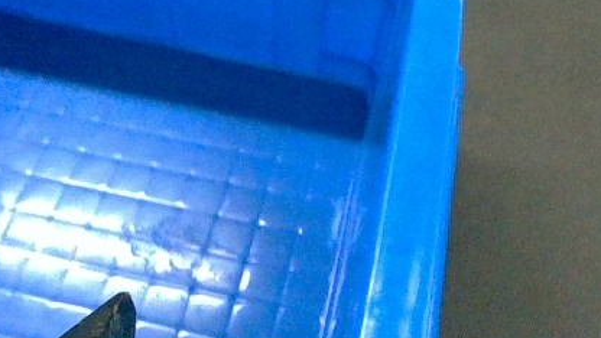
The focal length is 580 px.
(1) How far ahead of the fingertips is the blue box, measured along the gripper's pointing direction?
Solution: 27.1cm
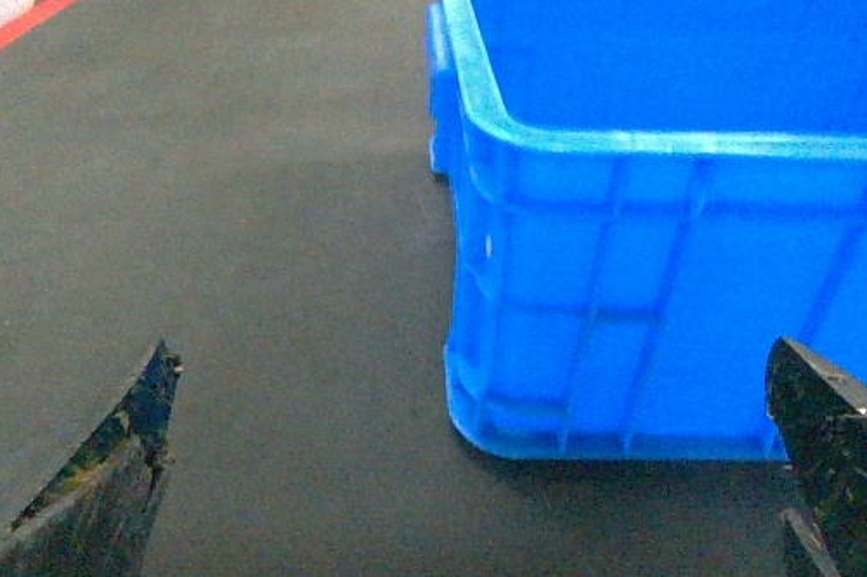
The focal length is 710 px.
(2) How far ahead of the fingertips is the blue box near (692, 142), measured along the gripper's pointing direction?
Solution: 12.8cm
